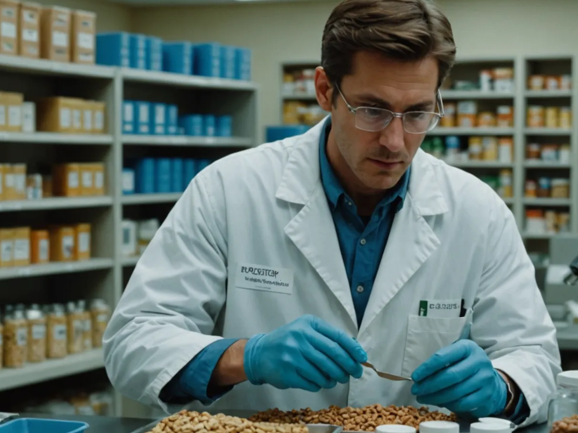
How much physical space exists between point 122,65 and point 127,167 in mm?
661

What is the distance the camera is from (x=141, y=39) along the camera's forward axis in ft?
18.3

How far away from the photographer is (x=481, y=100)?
9.21 meters

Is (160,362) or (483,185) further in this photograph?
(483,185)

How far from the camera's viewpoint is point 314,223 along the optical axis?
2.03m

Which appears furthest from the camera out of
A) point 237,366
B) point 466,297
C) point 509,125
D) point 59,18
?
point 509,125

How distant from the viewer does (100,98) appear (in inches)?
210

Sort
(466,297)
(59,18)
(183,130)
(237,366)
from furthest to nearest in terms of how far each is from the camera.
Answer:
(183,130) → (59,18) → (466,297) → (237,366)

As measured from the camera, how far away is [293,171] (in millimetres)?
2109

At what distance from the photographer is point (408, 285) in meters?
2.02

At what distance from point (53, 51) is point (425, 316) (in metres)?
3.48

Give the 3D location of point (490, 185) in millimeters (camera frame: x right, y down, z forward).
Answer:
(1916, -298, 9024)

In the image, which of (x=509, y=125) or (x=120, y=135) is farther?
(x=509, y=125)

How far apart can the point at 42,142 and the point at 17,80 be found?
504 mm

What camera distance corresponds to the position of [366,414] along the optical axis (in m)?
1.68

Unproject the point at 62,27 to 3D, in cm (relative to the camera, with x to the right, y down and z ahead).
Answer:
(-122, -102, 498)

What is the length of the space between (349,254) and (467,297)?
28 centimetres

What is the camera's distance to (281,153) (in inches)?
86.0

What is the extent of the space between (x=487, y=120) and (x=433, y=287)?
7.07m

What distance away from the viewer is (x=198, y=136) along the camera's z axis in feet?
19.8

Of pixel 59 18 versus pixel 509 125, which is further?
pixel 509 125

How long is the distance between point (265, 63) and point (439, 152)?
6.71 feet

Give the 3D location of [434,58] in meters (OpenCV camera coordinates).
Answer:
(0.29, -0.31, 1.86)
